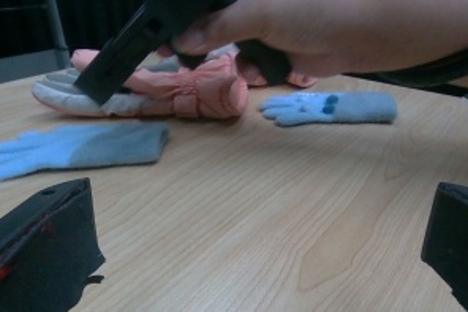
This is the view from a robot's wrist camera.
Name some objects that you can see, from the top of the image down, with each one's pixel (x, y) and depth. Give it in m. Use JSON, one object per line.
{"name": "pink and gray glove", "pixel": [215, 89], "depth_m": 0.314}
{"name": "light blue glove", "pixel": [298, 108], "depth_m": 0.349}

